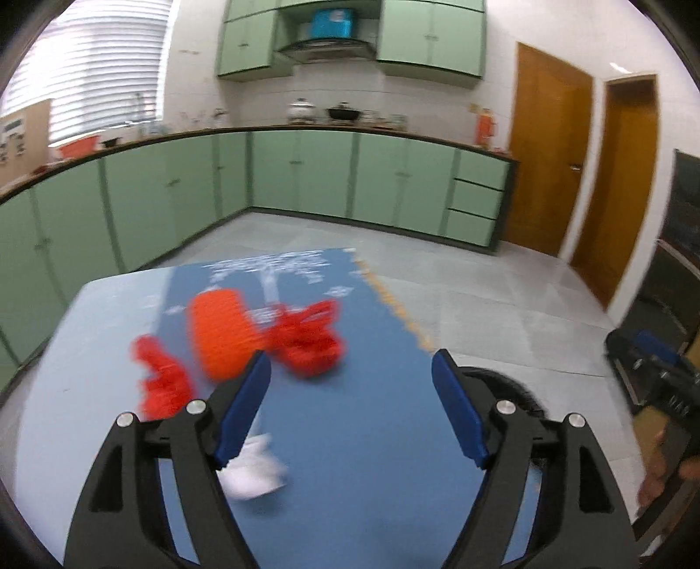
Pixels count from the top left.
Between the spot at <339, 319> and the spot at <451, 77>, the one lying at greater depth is the spot at <451, 77>.
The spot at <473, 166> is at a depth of 1.62 meters.
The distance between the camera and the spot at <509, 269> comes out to 1.74 meters.
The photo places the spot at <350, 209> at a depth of 2.04 meters.
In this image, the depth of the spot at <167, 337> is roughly 0.27 meters.
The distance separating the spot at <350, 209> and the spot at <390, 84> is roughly 1.26 meters.
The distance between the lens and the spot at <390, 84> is 1.88 meters.
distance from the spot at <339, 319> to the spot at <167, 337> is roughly 0.22 meters
